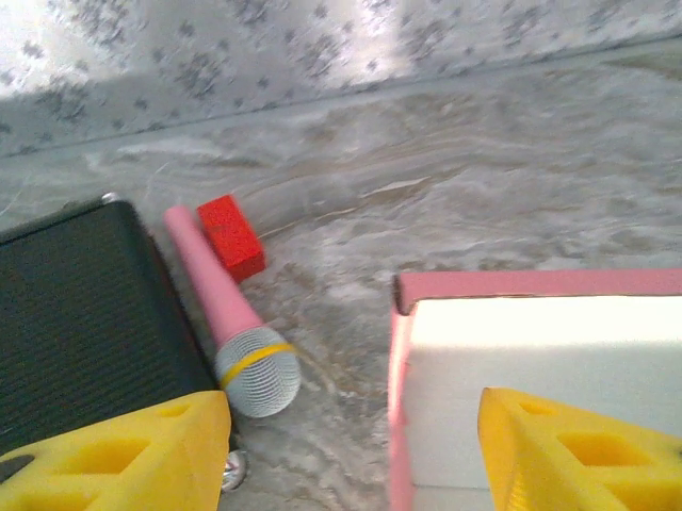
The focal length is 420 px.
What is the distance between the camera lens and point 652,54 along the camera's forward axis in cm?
50.9

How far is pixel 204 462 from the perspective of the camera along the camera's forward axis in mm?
79

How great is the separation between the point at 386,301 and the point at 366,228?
0.225ft

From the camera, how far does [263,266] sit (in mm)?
330

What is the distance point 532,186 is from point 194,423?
39.1cm

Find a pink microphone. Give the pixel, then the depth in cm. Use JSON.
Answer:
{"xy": [240, 341], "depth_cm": 25.8}

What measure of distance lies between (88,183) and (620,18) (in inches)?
24.14

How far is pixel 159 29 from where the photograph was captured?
33.6 cm

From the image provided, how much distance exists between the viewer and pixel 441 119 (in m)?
0.428

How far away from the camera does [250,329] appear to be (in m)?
0.267

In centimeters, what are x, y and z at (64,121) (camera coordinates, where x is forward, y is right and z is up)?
(37.6, -25.6, 12.2)

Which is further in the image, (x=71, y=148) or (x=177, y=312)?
(x=71, y=148)

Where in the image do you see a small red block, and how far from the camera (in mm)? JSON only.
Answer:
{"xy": [231, 235], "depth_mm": 312}

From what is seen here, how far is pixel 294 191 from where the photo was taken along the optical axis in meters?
0.373

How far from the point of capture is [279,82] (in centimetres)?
41.7

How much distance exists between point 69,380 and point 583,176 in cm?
44.7

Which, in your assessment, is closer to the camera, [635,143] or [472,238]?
[472,238]

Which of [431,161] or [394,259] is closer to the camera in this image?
[394,259]

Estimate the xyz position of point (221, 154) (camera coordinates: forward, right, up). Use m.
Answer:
(0.386, -0.116, 0.094)

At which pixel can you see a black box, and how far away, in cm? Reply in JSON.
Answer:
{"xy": [85, 319], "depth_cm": 23.7}
